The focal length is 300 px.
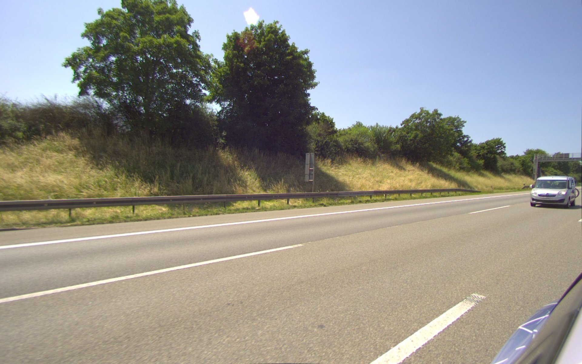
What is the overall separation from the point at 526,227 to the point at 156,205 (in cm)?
1471

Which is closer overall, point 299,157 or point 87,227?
point 87,227

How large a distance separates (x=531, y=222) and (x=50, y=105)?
24541 millimetres

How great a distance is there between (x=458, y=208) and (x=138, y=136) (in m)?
20.4

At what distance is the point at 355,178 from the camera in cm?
2958

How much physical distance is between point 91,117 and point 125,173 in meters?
6.52

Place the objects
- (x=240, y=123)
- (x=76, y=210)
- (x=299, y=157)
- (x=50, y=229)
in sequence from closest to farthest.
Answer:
(x=50, y=229), (x=76, y=210), (x=240, y=123), (x=299, y=157)

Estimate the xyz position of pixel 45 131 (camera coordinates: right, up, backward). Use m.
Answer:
(-13.68, 2.56, -17.06)

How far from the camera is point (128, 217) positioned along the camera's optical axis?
11.0 m

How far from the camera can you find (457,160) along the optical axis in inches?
2169

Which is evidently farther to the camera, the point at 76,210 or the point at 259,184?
the point at 259,184

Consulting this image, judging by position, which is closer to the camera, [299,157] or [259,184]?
[259,184]

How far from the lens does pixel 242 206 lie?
1664 cm

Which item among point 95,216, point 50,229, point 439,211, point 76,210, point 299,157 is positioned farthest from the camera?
point 299,157

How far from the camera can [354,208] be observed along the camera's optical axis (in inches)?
628

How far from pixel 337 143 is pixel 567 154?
2606 inches

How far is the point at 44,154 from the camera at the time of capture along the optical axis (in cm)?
1526

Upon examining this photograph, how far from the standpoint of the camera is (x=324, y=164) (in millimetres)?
30349

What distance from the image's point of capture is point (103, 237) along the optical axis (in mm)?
8108

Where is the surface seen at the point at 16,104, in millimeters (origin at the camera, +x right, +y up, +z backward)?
(-14921, 3935, -16580)

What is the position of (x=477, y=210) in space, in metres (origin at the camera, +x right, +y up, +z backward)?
(9.35, -1.51, -14.76)

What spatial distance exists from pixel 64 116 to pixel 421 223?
2052 centimetres

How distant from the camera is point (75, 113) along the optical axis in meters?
19.0
